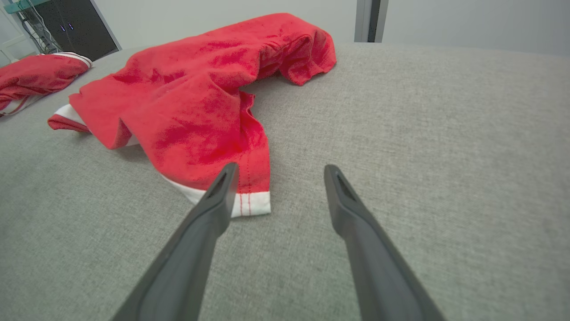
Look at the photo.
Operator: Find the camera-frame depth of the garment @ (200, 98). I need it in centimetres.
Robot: ~14.0 centimetres
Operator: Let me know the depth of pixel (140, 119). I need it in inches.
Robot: ~5.5 inches
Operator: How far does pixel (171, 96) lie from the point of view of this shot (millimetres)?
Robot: ~142 millimetres
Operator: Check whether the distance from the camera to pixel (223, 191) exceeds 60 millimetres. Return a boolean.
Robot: true
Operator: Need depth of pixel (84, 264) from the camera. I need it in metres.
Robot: ~0.130 metres
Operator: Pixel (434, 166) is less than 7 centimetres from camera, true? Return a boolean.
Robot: false
